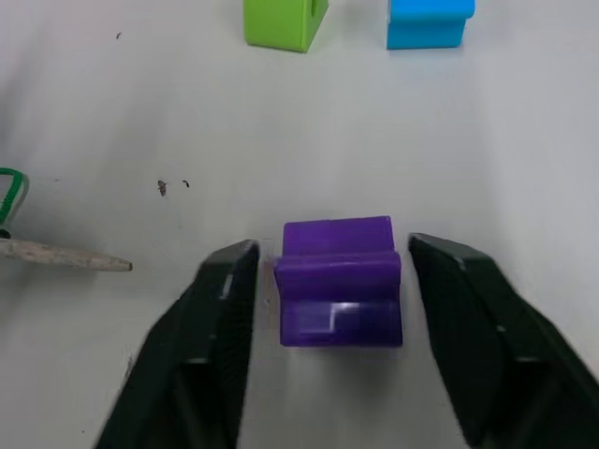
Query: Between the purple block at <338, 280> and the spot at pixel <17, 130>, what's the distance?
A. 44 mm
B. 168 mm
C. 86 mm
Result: B.
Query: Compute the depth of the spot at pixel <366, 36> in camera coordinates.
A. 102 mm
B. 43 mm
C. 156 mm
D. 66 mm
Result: C.
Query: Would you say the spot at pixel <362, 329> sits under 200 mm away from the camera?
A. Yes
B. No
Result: A.
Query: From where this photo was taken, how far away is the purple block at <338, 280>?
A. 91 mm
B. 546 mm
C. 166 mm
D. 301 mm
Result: A.
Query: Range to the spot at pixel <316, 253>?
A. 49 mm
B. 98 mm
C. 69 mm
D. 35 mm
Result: B.
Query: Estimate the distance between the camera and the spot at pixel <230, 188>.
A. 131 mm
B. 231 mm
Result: A.
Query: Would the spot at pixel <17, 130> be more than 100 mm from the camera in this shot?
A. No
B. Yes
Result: B.
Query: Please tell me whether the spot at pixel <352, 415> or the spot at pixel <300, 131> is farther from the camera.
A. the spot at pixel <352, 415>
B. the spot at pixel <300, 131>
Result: B.
